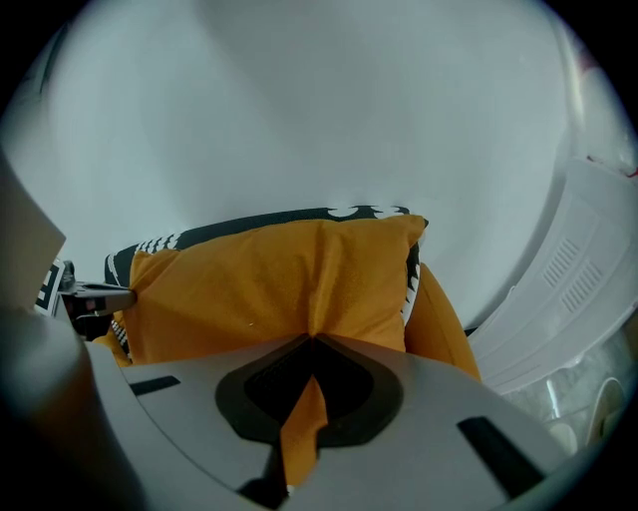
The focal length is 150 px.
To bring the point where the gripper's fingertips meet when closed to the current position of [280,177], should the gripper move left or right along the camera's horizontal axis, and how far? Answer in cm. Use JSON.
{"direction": "left", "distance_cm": 5.0}

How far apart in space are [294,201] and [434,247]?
259 mm

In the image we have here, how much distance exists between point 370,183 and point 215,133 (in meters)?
0.259

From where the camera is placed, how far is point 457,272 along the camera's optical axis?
255 mm

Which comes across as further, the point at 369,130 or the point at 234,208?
the point at 234,208

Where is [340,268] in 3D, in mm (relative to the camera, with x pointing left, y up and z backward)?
(-20, -9, -133)

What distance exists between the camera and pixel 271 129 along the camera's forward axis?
16.9 cm

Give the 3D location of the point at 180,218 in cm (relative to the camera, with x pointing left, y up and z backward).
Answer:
(31.2, 9.4, -26.6)

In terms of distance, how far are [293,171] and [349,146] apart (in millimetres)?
87

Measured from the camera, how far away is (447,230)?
217 millimetres

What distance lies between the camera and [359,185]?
204 millimetres

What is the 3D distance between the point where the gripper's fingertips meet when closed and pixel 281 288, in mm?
45

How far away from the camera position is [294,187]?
0.215 metres

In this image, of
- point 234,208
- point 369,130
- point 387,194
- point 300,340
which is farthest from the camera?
point 234,208

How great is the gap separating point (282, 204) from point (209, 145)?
0.544 ft

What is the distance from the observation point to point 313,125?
6.43 inches

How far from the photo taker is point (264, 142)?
0.590 ft

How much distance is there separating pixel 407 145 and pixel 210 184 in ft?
1.062

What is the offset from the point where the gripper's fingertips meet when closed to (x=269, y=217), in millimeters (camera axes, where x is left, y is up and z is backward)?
(71, 121, -127)

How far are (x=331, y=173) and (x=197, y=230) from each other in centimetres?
28.3

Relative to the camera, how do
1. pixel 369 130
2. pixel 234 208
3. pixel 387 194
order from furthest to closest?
pixel 234 208
pixel 387 194
pixel 369 130

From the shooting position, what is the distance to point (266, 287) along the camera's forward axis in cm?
13.3

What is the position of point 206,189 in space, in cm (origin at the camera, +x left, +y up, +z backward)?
(20.5, 12.9, -22.6)

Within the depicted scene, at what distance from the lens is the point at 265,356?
0.073m

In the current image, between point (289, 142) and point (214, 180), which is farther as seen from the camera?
point (214, 180)

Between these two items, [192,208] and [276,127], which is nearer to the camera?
[276,127]
